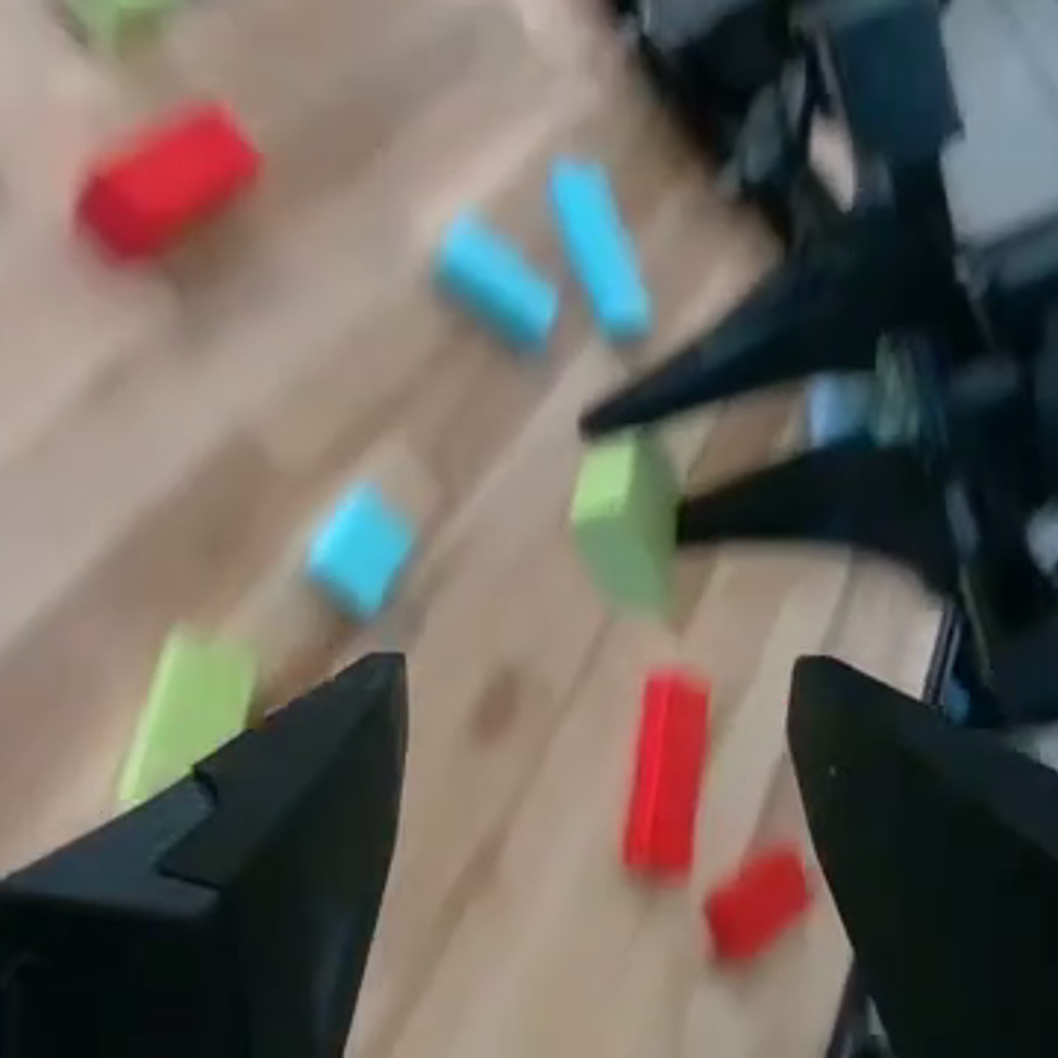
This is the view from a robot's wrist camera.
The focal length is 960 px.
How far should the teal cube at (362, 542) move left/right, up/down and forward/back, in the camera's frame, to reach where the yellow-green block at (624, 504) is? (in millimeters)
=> Right 84 mm, then up 10 mm, then back 119 mm.
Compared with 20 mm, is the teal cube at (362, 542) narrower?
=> No.
